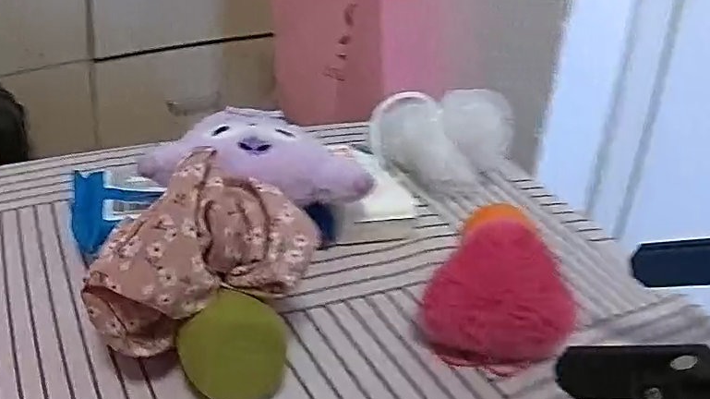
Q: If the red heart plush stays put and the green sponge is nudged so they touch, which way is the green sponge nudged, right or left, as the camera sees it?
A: Right
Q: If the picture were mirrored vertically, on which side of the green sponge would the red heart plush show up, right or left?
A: Right
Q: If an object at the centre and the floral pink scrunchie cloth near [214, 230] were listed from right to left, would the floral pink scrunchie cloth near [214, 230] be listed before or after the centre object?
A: After
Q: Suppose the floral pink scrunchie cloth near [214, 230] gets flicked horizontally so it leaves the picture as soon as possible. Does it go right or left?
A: Left
